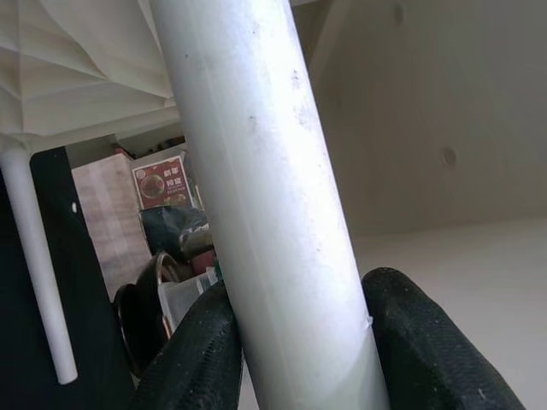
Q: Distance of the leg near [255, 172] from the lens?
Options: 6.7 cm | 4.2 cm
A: 6.7 cm
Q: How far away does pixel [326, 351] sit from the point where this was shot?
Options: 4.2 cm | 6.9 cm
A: 6.9 cm
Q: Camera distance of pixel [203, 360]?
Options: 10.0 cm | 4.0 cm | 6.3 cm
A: 6.3 cm
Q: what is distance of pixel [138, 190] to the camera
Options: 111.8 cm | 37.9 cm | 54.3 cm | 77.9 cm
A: 111.8 cm
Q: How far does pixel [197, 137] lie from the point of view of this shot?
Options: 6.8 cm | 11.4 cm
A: 6.8 cm
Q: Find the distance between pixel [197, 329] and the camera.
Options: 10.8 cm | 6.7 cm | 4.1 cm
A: 6.7 cm
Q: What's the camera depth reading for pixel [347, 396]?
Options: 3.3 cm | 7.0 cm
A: 7.0 cm
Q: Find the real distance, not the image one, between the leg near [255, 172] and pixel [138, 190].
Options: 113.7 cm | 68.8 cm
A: 113.7 cm
